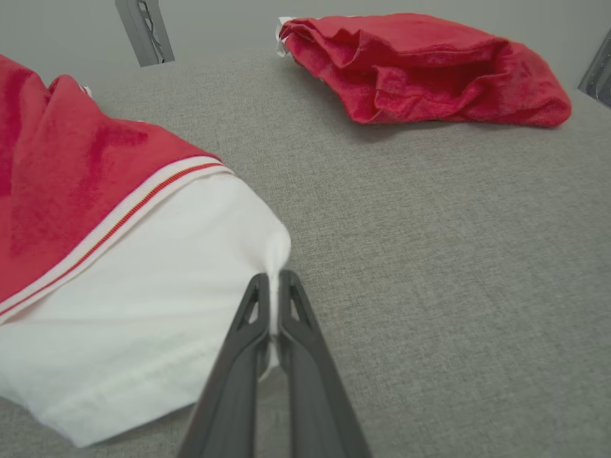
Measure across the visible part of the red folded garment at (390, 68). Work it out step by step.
True size ≈ 16.3 cm
Opposite edges: (303, 66), (552, 72)
Size in pixels = √((552 - 303)² + (72 - 66)²) = 249 px
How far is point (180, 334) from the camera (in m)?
0.113
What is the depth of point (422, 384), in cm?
11.0
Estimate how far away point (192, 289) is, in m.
0.123
